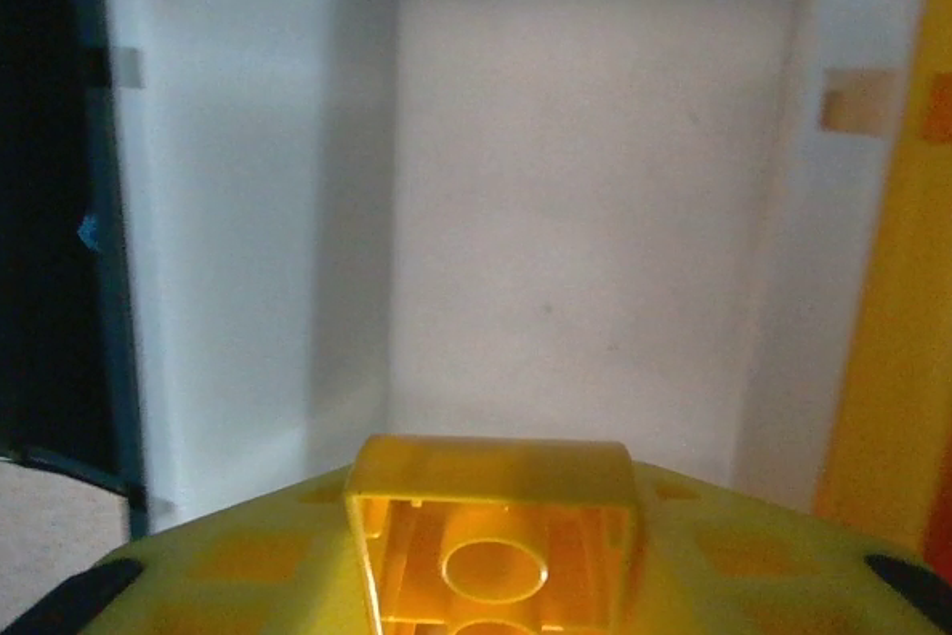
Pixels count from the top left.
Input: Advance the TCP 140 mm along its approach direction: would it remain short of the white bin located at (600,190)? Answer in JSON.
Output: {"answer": false}
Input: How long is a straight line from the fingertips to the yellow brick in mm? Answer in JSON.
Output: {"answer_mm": 17}
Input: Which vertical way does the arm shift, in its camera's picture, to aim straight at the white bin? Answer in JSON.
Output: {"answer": "up"}
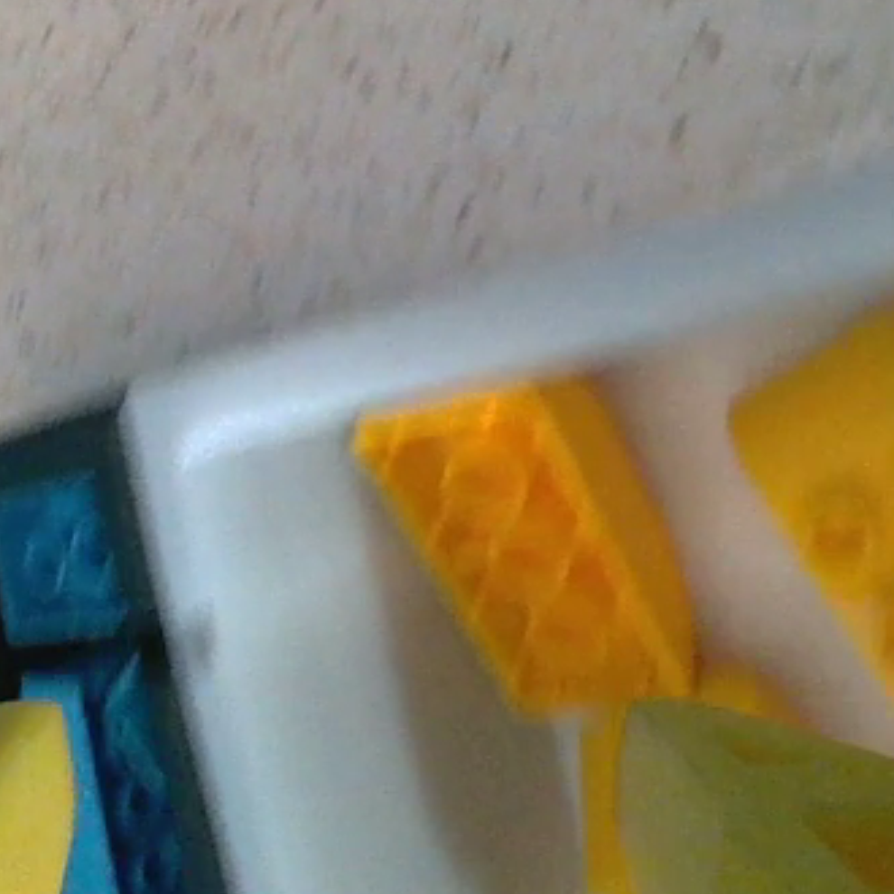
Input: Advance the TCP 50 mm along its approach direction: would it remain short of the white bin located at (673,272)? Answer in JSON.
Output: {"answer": false}
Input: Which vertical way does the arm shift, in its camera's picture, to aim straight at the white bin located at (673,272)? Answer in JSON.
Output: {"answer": "up"}
